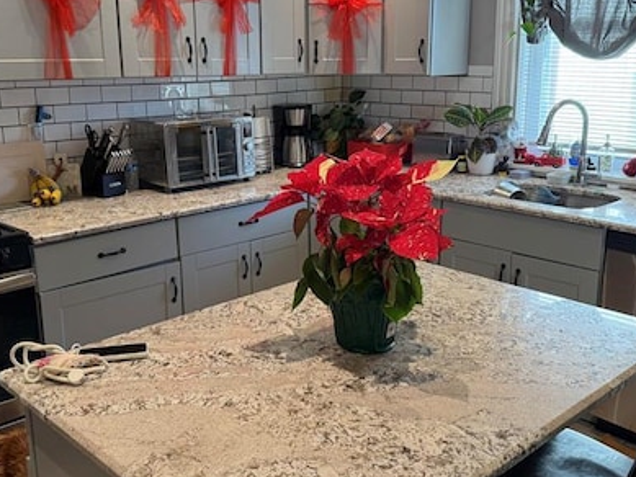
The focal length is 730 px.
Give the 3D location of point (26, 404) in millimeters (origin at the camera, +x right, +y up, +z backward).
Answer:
(-589, -336, -1487)

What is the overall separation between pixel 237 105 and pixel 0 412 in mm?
2053

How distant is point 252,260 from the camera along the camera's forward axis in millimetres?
3542

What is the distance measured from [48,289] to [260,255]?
1.09 metres

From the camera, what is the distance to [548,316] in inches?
75.3

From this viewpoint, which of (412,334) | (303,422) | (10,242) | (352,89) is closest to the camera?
(303,422)

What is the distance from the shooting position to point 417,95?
420cm

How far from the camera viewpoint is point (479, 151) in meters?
3.83

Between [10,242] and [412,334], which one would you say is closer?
[412,334]

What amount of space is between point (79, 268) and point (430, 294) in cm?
148

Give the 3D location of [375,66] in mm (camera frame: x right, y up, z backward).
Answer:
(304, 916, -3885)

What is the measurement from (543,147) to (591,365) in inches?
97.0

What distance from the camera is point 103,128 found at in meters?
3.55

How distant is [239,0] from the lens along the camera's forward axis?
3536mm

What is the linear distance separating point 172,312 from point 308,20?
170cm

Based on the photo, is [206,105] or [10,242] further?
[206,105]

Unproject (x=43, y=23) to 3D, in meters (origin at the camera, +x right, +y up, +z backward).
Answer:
(-1.10, 0.86, -2.94)

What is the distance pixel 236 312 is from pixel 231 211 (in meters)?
1.48

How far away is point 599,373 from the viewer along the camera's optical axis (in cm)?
157

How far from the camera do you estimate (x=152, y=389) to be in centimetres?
150

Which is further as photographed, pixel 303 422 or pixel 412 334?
pixel 412 334

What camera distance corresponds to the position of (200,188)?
140 inches

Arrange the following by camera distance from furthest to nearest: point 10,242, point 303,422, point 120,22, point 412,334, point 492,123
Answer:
1. point 492,123
2. point 120,22
3. point 10,242
4. point 412,334
5. point 303,422
